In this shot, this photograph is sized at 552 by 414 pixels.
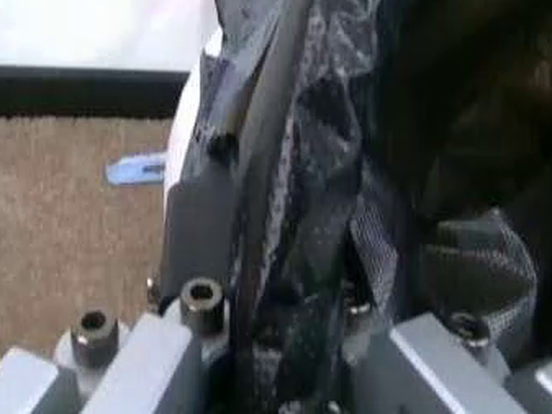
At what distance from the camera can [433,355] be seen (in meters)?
0.086

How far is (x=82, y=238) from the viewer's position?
19.68 inches

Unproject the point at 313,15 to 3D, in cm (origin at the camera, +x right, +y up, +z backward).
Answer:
(0.6, 2.5, -9.2)

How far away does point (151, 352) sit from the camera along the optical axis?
0.274 feet

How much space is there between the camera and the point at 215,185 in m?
0.126

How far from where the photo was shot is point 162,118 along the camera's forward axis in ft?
1.936

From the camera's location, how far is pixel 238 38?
0.153 meters

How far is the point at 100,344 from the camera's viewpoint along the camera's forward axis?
94 millimetres

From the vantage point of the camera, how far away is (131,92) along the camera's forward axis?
0.554 m

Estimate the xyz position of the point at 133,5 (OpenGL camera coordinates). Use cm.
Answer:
(-13.4, 14.3, -48.0)

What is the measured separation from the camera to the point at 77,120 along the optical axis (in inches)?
21.58

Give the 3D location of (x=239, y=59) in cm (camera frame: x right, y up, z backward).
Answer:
(-1.0, 3.1, -14.9)
